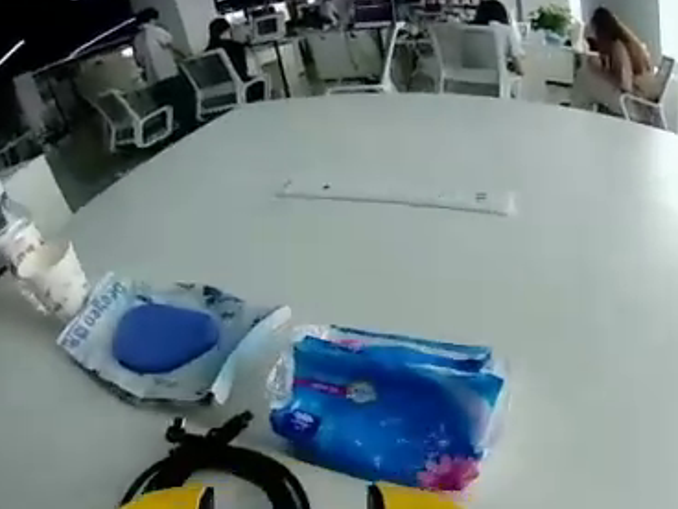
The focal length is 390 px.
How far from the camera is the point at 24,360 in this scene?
309 millimetres

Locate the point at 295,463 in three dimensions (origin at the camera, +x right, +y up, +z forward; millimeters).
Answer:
(-23, -124, 208)

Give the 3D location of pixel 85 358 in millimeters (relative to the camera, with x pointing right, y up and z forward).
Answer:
(-226, -88, 286)

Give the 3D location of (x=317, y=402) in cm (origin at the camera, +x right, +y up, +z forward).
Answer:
(-1.1, -8.7, 21.8)

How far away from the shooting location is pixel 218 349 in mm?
285

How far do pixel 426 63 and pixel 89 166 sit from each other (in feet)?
12.852

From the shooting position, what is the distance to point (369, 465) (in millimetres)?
192

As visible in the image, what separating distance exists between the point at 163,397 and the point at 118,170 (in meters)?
3.872

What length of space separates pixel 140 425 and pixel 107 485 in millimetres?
55

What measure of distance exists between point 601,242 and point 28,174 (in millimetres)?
2282

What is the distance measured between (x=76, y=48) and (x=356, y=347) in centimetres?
574.8

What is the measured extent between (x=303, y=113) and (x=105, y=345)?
73.9 cm

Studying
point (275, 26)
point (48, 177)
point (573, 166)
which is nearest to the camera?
point (573, 166)

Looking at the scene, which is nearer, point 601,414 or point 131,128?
point 601,414

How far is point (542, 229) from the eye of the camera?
381mm

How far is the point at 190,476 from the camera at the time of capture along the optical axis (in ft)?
0.663

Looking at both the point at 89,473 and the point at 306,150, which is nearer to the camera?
the point at 89,473

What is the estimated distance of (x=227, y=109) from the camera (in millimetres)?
2869

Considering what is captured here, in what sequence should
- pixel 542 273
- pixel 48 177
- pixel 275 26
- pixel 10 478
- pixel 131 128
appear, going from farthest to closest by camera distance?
1. pixel 275 26
2. pixel 131 128
3. pixel 48 177
4. pixel 542 273
5. pixel 10 478

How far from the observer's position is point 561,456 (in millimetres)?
186

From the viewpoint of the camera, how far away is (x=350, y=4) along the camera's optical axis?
2953 millimetres

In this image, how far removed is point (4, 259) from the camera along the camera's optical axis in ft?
1.012
